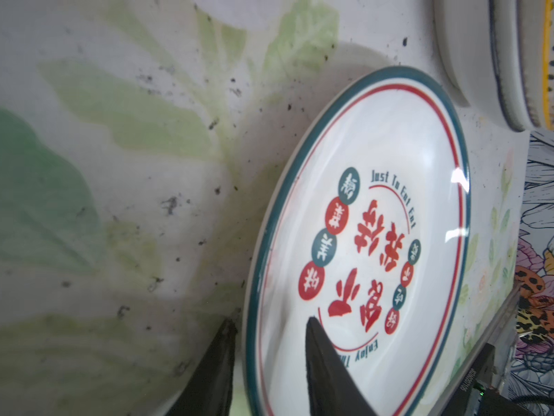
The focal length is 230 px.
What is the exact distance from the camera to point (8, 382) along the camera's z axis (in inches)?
2.39

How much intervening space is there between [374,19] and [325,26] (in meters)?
0.041

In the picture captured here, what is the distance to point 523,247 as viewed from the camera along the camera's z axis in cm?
48.9

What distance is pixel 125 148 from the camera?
0.069 metres

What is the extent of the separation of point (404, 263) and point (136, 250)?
6.51 inches

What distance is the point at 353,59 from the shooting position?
0.122 metres

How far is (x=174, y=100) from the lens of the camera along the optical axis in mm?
75

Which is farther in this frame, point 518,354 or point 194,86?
point 518,354

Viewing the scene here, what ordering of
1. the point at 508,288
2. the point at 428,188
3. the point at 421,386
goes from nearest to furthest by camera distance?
the point at 428,188 < the point at 421,386 < the point at 508,288

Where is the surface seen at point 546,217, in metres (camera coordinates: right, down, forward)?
(0.514, 0.016, 0.457)

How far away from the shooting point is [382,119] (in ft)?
0.395

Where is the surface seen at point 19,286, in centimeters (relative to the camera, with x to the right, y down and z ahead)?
(-6.7, 1.9, 5.9)

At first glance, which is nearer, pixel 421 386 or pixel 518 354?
pixel 421 386

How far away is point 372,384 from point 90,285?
6.98 inches

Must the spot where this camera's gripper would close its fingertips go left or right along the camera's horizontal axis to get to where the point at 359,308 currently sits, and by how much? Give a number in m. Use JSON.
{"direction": "right", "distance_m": 0.052}

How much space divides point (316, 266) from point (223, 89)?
8.4cm

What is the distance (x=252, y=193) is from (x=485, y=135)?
0.303 metres

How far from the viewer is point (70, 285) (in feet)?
0.215

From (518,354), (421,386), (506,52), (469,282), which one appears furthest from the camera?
(518,354)

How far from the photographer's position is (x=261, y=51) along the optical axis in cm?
9.1

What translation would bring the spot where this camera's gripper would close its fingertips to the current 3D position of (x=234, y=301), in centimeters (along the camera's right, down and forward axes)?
(-1.6, -1.2, 0.1)

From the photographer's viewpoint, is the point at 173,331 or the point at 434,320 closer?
the point at 173,331

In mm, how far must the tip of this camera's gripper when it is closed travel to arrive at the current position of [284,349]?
18

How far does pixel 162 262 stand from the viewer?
7.9cm

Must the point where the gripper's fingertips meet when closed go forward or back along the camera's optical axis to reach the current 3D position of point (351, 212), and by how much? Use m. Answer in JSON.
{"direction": "forward", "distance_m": 0.030}

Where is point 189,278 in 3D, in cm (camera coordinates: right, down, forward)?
(-3.2, 2.4, 8.5)

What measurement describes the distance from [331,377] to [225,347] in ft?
0.114
